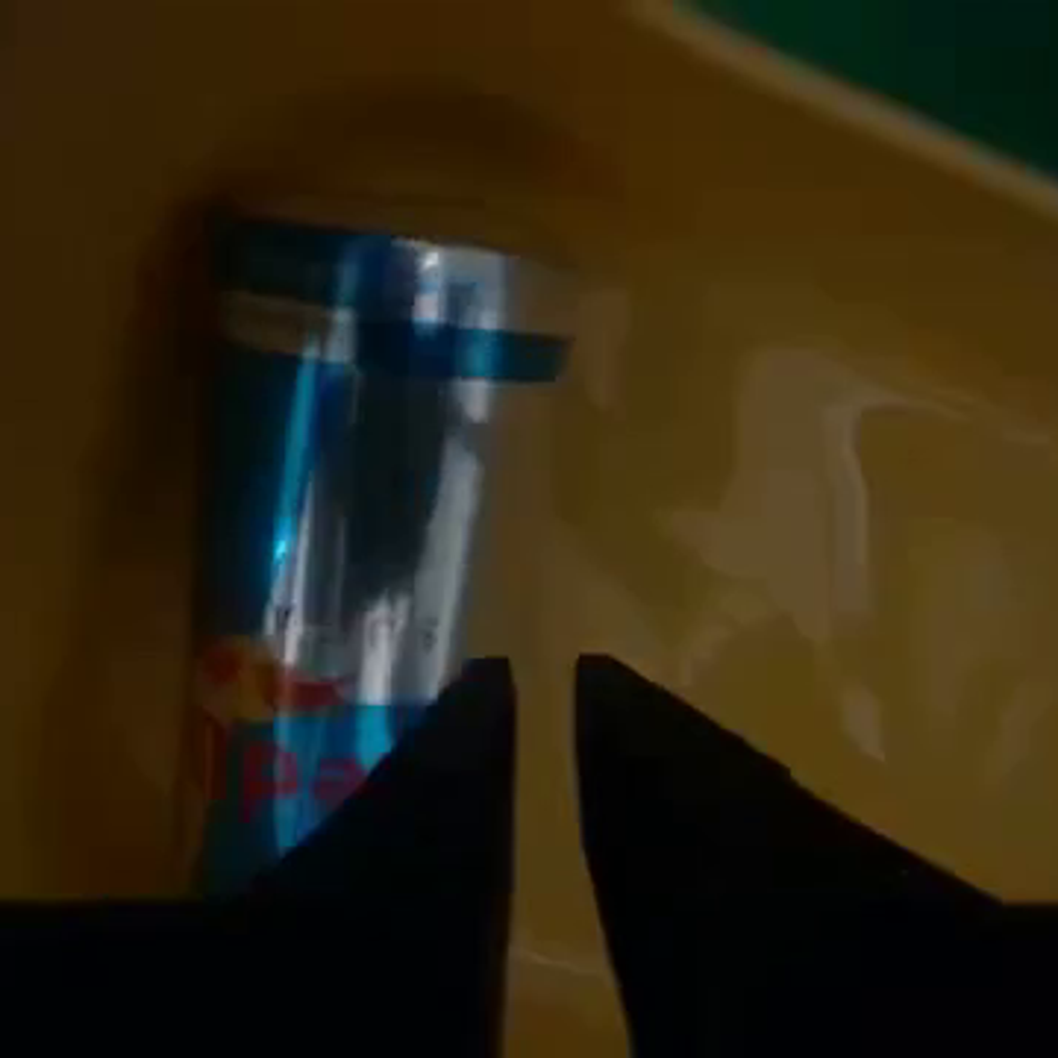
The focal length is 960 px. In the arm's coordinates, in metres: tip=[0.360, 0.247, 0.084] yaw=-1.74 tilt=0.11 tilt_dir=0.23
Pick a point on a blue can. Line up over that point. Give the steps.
Blue can: pixel (351, 559)
Going straight down, the gripper lands at: (518, 564)
Offset right in the picture ≈ -0.025 m
Offset up in the picture ≈ 0.010 m
Picture right, in the arm's axes = (cos(yaw), sin(yaw)) = (cos(-1.74), sin(-1.74)) = (-0.168, -0.986)
Picture up, in the arm's axes = (-sin(yaw), cos(yaw)) = (0.986, -0.168)
Move = offset right × picture right + offset up × picture up = -0.025 × (-0.168, -0.986) + 0.010 × (0.986, -0.168) = (0.014, 0.023) m
New position = tip + move = (0.360, 0.247) + (0.014, 0.023) = (0.374, 0.270) m
Length of the move = √(0.014² + 0.023²) = 0.027 m
Lined up before moving (within 0.02 m)? 0.027 ≥ 0.02, so no
